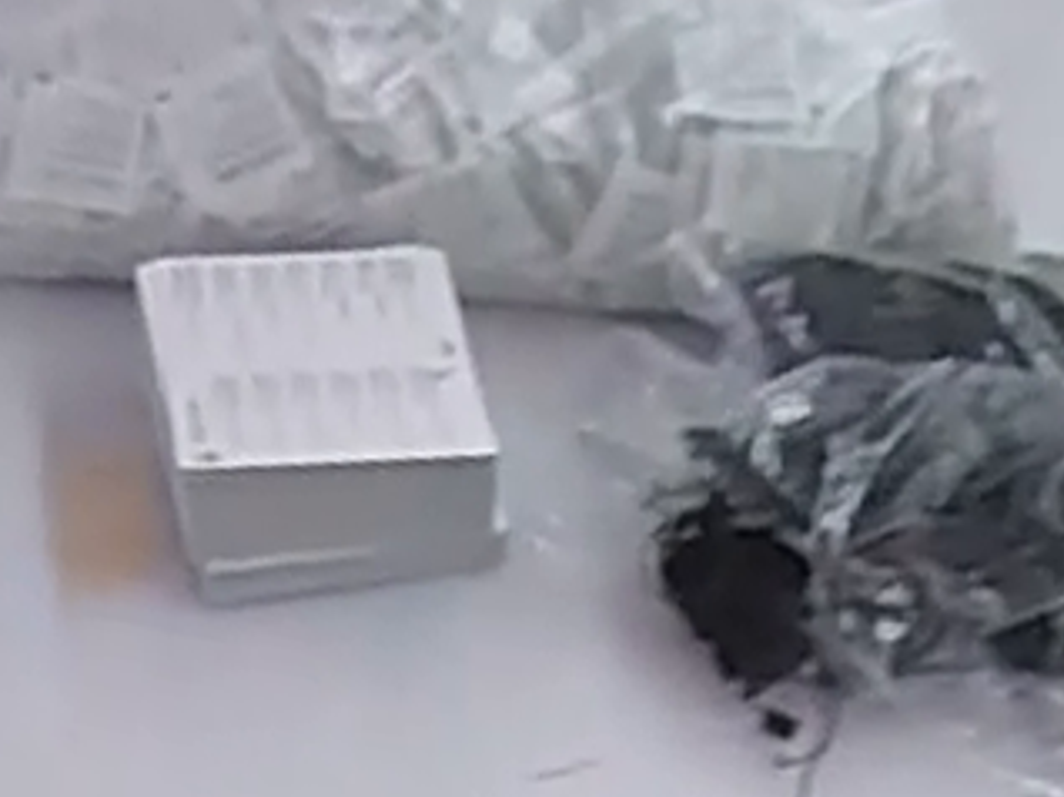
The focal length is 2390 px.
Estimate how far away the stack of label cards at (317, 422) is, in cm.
71.0
